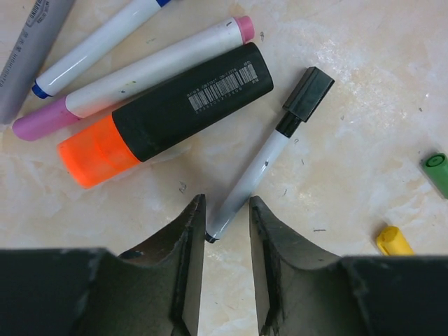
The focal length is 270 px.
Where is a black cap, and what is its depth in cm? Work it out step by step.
Pixel: (316, 83)
Opposite edges: (282, 133), (323, 72)
Size in pixels = sqrt((323 - 282)^2 + (133 - 72)^2) = 73 px
True size: about 3.3 cm
Depth = focal length * true size / size in pixels = 270 * 3.3 / 73 = 12.2 cm
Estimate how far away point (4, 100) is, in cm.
12.8
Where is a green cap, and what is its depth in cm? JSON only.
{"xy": [436, 164], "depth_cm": 14.2}
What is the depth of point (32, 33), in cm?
11.8
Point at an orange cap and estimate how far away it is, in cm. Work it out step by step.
Pixel: (95, 154)
Opposite edges: (83, 130), (110, 177)
Size in pixels = sqrt((110 - 83)^2 + (177 - 130)^2) = 54 px
True size: about 2.5 cm
Depth = focal length * true size / size in pixels = 270 * 2.5 / 54 = 12.5 cm
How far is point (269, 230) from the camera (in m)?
0.10
